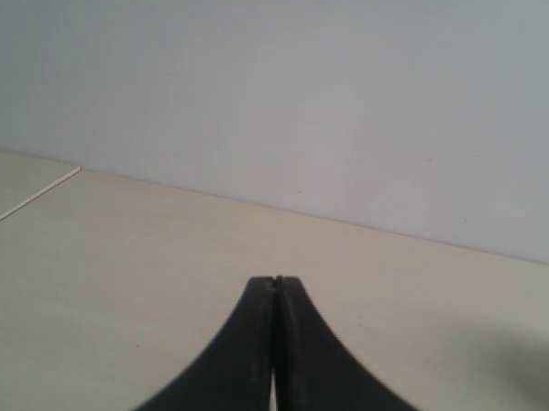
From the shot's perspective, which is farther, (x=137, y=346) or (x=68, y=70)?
(x=68, y=70)

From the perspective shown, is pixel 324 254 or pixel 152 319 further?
pixel 324 254

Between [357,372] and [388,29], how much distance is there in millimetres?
549

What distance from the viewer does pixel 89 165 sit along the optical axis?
0.709 m

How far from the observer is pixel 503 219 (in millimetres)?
659

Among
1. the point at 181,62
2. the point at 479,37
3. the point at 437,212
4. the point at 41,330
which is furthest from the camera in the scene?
the point at 437,212

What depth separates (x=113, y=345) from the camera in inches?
15.65

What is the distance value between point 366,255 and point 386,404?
1.841 ft

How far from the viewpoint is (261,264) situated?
55.2cm

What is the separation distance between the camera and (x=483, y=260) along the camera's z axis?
2.174 feet

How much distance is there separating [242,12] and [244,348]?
55.2cm

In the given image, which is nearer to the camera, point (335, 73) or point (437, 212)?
point (335, 73)

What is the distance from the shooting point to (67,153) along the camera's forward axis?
27.66 inches

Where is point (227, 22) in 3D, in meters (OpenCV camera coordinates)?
(-0.060, -0.235, 0.572)

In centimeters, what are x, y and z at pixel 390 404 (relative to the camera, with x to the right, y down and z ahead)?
(1.7, 2.8, 6.6)

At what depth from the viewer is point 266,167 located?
0.668 m

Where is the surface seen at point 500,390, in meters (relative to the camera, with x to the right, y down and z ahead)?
(0.209, 0.171, 0.428)

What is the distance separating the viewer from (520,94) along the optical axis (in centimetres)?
57.1

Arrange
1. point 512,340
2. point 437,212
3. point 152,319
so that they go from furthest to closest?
point 437,212 → point 512,340 → point 152,319

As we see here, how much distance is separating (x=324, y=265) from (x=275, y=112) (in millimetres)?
222

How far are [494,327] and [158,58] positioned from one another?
1.753ft

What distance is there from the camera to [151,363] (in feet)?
1.269

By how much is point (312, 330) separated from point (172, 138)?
611 mm
